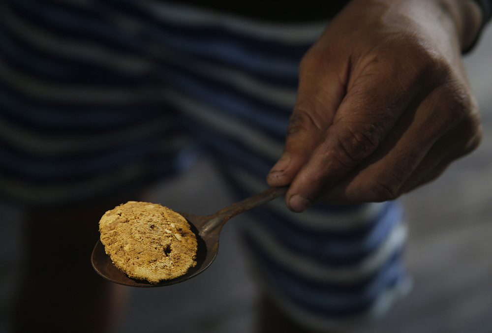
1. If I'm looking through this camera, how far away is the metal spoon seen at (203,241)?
24.9 cm
